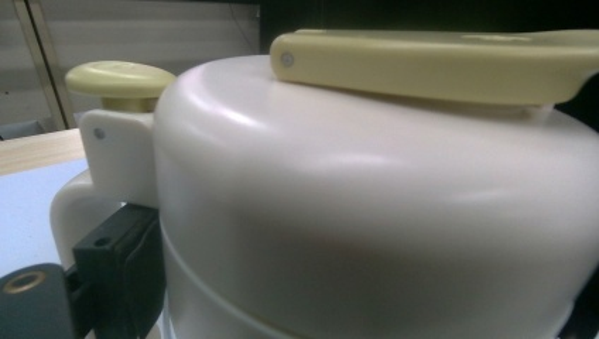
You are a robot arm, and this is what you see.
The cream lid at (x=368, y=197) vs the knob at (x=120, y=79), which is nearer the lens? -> cream lid
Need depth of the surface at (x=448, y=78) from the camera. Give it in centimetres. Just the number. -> 5.4
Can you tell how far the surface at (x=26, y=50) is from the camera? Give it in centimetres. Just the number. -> 97.3
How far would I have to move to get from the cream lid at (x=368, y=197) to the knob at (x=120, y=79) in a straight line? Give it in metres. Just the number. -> 0.060
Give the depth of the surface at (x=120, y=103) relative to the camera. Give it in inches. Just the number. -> 2.8
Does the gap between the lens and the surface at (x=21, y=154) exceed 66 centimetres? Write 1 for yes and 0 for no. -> 0
